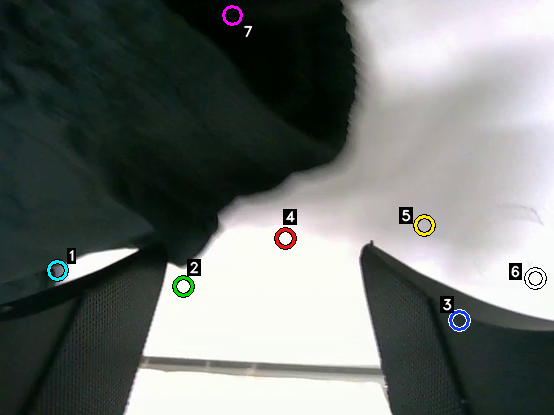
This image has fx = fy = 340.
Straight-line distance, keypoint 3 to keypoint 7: eleven centimetres.
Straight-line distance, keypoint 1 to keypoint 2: eleven centimetres.
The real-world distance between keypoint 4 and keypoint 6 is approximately thirteen centimetres.
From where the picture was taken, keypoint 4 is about nineteen centimetres away.
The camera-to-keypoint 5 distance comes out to sixteen centimetres.
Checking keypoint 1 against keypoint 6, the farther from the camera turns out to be keypoint 1.
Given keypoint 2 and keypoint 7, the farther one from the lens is keypoint 2.
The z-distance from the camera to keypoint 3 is seven centimetres.
